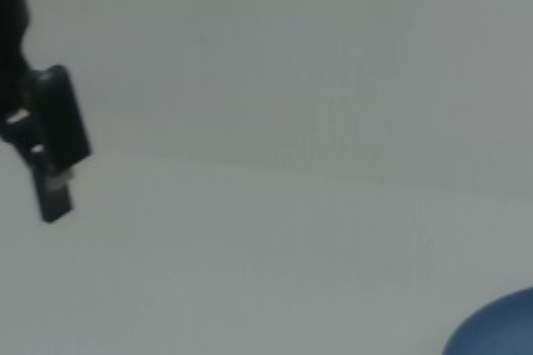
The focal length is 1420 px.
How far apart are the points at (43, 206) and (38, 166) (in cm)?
3.2
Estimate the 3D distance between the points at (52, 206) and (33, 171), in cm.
2.8
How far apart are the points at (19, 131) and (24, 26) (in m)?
0.061
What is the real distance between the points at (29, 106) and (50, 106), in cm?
1.2
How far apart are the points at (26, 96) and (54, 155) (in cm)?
3.8
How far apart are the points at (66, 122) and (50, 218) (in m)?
0.073
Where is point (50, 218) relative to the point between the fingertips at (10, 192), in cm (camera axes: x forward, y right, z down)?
-3.7, 2.8, 1.7
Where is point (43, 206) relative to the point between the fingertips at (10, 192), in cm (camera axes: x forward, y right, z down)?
-4.5, 2.5, 1.0
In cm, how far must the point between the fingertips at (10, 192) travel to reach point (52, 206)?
5.5
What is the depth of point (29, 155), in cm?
83.1
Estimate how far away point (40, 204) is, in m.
0.853
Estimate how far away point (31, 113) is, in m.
0.805
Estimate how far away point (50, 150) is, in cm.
81.1
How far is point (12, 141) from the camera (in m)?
0.830
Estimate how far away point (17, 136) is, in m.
0.829
